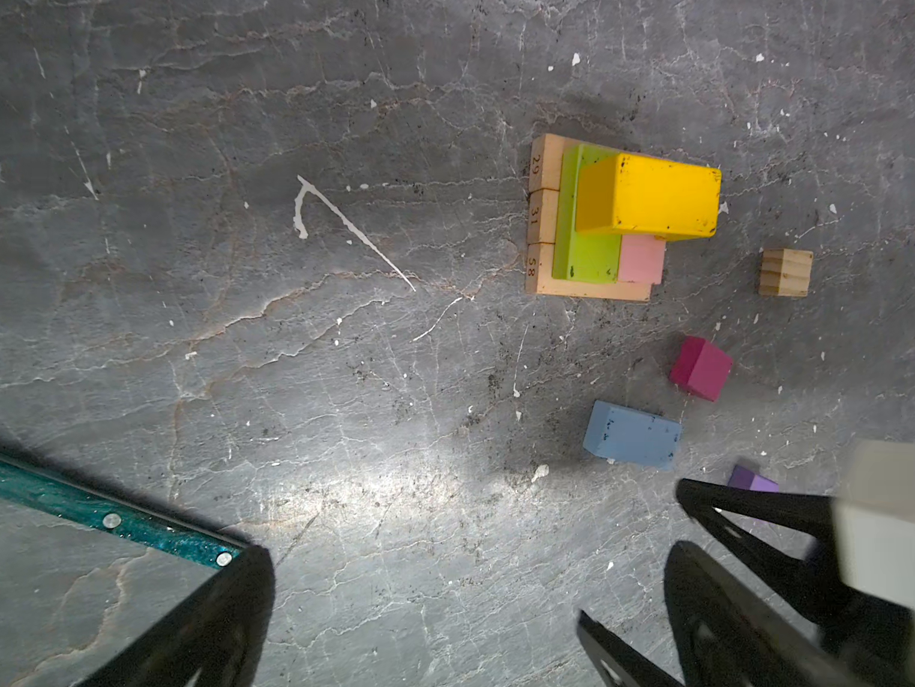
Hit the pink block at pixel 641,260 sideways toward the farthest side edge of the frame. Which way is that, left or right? Left
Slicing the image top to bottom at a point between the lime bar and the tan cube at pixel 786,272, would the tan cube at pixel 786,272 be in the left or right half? Right
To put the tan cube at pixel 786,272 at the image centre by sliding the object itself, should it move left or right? Left
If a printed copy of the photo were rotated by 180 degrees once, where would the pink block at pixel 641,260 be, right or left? Left
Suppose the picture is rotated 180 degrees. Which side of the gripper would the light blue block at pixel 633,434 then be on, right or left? Left
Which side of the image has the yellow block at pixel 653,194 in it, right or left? Right
